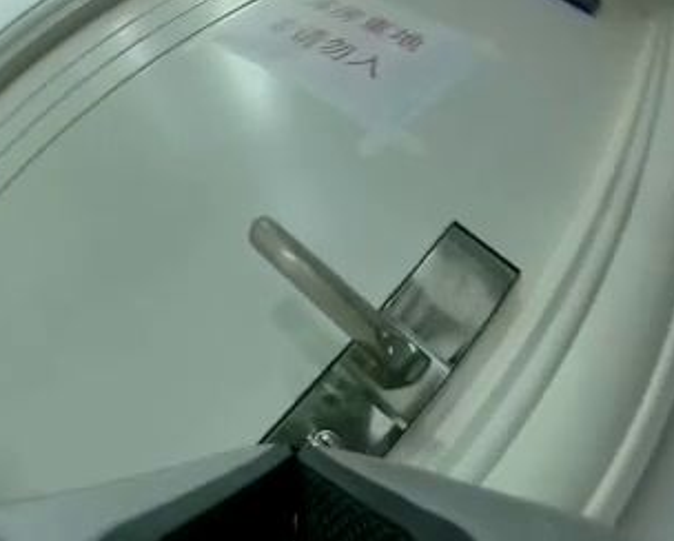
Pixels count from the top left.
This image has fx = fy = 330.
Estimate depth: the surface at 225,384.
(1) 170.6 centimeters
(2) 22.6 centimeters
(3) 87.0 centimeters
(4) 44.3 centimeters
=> 2
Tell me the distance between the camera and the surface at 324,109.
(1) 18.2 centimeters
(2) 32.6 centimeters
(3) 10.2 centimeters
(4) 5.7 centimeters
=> 2
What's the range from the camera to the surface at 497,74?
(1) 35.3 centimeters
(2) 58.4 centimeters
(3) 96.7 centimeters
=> 1
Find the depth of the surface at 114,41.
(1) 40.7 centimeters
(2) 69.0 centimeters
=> 1
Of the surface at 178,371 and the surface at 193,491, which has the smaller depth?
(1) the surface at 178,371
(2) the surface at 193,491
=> 2
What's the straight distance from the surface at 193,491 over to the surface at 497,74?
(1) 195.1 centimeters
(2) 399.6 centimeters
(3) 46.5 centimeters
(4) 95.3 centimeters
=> 3
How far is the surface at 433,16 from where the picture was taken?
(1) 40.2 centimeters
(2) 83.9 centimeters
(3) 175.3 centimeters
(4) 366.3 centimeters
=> 1
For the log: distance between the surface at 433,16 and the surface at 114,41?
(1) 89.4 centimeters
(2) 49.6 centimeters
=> 2
